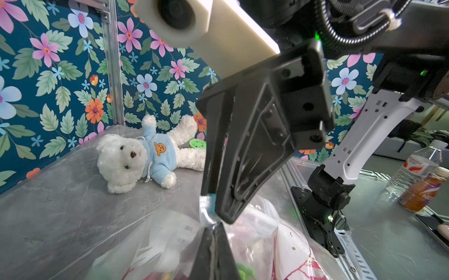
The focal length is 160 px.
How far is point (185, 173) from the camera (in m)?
0.517
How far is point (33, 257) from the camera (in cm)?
27.0
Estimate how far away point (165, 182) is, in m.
0.432
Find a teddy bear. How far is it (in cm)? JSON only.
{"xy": [148, 156], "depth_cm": 42.6}
